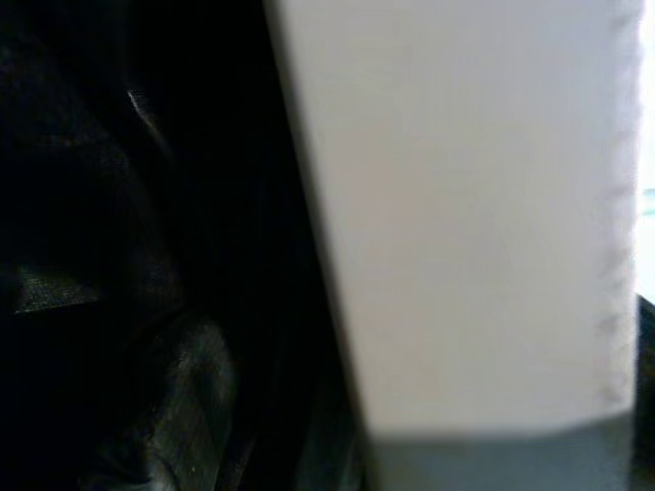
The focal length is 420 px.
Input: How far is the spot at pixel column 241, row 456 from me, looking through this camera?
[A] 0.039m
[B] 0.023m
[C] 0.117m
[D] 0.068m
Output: [D] 0.068m
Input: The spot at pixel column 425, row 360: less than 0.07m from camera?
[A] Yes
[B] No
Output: [A] Yes
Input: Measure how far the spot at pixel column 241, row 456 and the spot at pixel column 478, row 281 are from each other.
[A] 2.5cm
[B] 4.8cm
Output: [B] 4.8cm
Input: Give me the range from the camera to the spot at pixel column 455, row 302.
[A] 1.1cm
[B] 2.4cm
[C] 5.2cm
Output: [C] 5.2cm
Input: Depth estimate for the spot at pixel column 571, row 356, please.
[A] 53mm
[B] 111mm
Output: [A] 53mm
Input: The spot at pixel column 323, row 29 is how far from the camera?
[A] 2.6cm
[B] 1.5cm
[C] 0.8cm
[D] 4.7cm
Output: [D] 4.7cm
